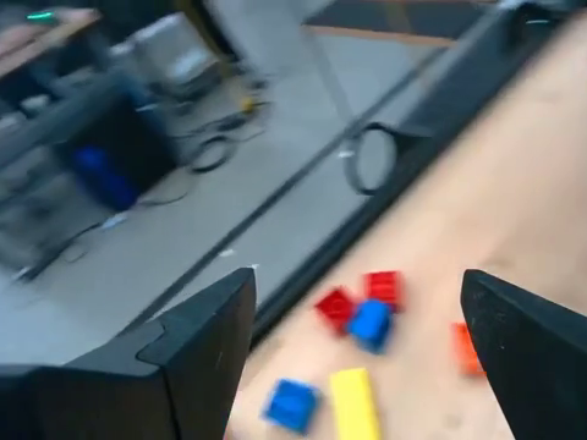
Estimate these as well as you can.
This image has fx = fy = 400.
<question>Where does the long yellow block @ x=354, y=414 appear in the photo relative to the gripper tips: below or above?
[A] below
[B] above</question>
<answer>A</answer>
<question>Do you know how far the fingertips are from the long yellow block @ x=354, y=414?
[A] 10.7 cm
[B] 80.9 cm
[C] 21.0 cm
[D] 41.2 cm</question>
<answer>C</answer>
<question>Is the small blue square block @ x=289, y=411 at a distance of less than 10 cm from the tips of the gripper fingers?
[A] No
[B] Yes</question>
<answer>A</answer>
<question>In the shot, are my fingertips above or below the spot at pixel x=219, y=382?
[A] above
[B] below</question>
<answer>A</answer>
